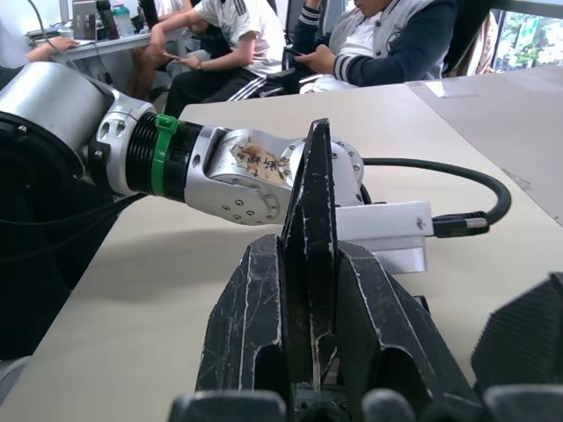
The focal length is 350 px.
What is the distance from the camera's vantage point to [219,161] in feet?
0.755

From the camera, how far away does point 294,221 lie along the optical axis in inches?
3.45

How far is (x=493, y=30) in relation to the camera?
1164mm

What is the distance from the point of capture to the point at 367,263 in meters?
0.077

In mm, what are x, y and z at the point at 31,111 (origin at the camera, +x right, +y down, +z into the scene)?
(-147, -59, 200)

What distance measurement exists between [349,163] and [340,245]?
0.146 metres

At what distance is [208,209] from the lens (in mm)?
244

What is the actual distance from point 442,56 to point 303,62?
488 mm

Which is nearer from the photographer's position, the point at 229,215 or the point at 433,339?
the point at 433,339

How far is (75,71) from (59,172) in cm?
6.9

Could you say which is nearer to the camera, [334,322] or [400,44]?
[334,322]

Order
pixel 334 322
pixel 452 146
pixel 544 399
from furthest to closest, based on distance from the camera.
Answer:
pixel 452 146
pixel 334 322
pixel 544 399

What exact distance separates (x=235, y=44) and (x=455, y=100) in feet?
4.602

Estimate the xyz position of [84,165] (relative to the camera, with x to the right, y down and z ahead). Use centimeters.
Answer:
(-12.9, -2.9, 22.3)

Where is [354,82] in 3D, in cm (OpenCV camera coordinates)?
(22.6, -39.8, 106.3)

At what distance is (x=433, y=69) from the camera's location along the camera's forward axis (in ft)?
3.475

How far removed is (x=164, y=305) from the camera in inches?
9.93

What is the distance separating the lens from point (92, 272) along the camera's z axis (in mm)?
287

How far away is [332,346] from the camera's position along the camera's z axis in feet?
0.284

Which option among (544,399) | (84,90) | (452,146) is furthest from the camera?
(452,146)

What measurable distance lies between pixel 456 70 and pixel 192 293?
4.028ft

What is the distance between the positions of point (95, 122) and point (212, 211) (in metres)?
0.097

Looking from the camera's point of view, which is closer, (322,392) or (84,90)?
(322,392)
